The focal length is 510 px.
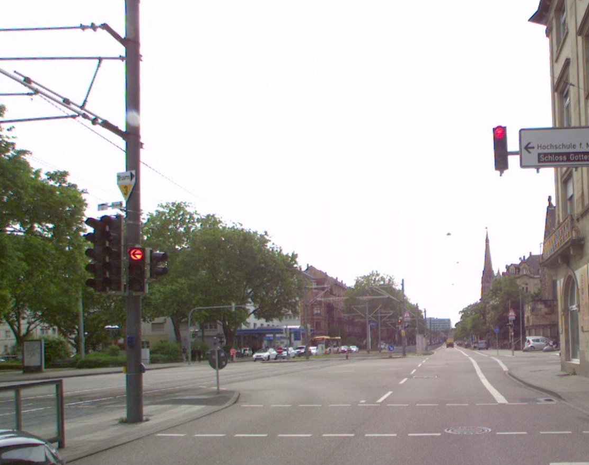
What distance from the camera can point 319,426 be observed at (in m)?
8.76

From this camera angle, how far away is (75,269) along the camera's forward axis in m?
45.4

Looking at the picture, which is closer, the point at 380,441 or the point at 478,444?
the point at 478,444

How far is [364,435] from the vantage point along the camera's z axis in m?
7.65

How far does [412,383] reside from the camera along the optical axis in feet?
58.7

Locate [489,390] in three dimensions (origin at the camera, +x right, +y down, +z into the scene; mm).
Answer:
(5740, 4594, 14213)

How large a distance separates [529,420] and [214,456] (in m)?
5.32

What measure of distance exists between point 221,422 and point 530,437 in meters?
5.64

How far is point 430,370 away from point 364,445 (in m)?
19.3

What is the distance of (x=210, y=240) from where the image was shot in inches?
2891

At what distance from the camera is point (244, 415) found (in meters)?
10.7

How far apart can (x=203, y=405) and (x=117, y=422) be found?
2623mm

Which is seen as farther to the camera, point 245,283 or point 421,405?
point 245,283

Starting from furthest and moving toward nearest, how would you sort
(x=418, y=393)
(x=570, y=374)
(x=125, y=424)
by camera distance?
(x=570, y=374)
(x=418, y=393)
(x=125, y=424)

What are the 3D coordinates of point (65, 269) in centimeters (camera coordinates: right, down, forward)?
(-1610, 318, 4444)

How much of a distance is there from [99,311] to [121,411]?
241 ft

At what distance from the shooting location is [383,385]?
1712cm

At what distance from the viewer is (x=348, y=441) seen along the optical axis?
722cm

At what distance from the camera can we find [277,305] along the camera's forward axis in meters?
80.5

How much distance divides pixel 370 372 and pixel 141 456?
19415 mm

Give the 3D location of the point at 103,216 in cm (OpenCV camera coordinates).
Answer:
(-327, -16, 1086)

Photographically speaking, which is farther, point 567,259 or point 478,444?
point 567,259

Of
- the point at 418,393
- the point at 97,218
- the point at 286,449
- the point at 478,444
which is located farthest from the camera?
the point at 418,393
